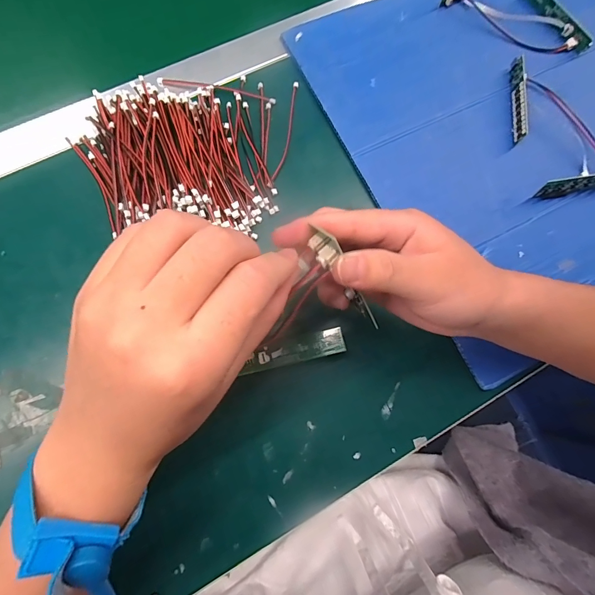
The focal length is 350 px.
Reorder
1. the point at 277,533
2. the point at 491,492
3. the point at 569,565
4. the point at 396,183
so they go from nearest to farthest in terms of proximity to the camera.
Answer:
the point at 569,565, the point at 277,533, the point at 396,183, the point at 491,492

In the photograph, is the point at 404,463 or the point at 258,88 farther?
the point at 404,463

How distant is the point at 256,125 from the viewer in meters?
0.308

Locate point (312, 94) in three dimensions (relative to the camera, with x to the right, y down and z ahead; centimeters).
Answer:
(1.4, -18.7, 31.7)

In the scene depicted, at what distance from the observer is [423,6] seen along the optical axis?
13.42 inches

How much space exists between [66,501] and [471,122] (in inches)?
15.40

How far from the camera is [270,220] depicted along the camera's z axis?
0.294m

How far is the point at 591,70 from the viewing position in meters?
0.353

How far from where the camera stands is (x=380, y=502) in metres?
0.367

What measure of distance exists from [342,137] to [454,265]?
17.7 cm

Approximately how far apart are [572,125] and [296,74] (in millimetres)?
256

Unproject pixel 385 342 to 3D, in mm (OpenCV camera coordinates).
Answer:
(68, 34, 281)

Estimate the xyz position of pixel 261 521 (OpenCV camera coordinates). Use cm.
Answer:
(-2.6, 15.6, 25.5)

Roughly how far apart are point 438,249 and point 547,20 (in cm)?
33.0

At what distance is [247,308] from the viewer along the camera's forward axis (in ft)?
0.413

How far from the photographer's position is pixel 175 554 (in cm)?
24.6

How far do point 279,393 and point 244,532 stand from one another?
9.6 centimetres

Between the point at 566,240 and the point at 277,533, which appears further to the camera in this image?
the point at 566,240

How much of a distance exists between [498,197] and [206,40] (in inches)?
21.59

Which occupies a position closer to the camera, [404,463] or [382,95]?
[382,95]

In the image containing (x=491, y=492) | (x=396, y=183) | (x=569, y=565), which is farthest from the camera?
(x=491, y=492)

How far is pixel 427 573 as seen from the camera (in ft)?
0.880

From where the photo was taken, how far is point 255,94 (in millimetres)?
310
